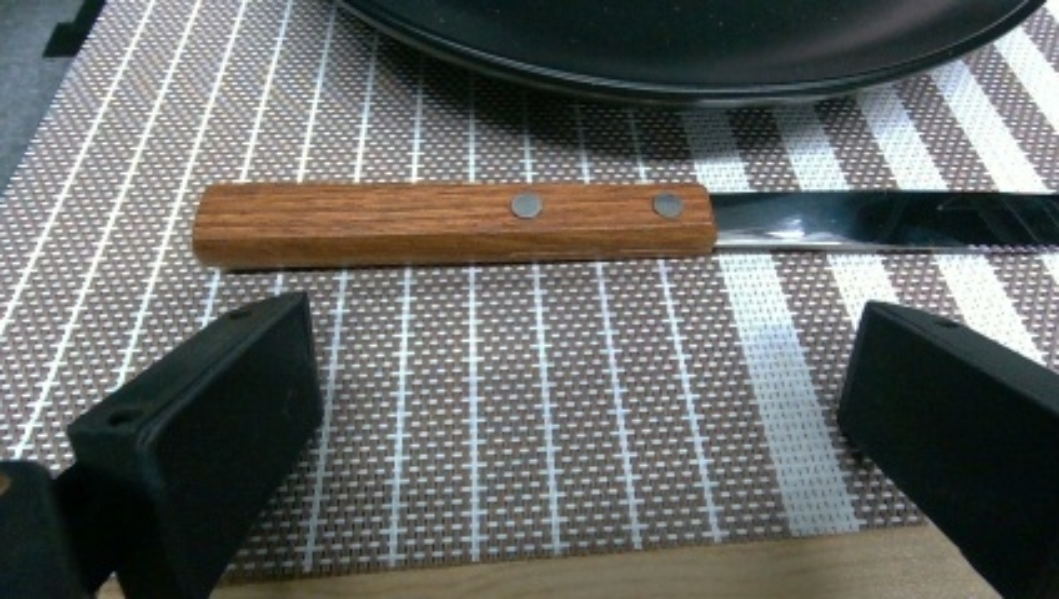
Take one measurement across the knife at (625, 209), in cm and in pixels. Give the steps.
Real size ≈ 1.4 cm
Edges: (625, 185), (625, 255)
Apparent size = 255 − 185 = 70 px
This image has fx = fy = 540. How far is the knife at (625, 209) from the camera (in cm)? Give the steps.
Depth = focal length × real size ÷ apparent size = 540 × 1.4 ÷ 70 = 10.8 cm
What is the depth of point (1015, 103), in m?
0.13
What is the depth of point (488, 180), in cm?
12.0
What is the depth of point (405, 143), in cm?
12.5
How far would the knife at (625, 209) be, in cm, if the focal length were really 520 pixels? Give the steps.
Depth = focal length × real size ÷ apparent size = 520 × 1.4 ÷ 70 = 10.4 cm
